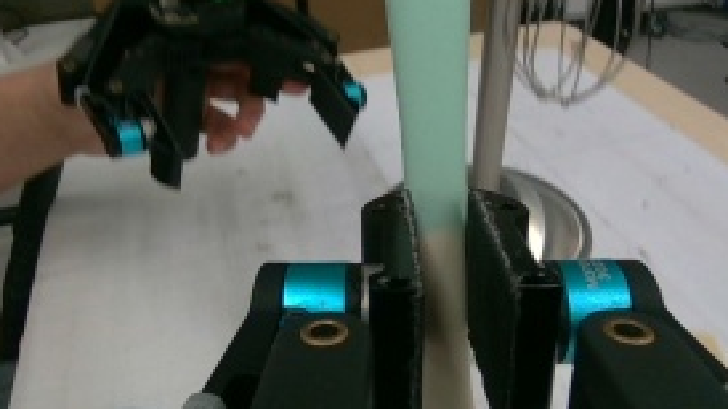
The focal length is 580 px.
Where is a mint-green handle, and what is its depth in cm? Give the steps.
Pixel: (437, 152)
Edges: (394, 66), (466, 66)
Span in the image = 466 - 394 = 72 px
Actual span ≈ 1.2 cm
Distance = focal length · actual span / span in the image = 580 · 1.2 / 72 = 9.7 cm
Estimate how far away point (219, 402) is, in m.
0.063
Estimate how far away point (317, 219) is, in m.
0.413
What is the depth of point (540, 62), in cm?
61.2
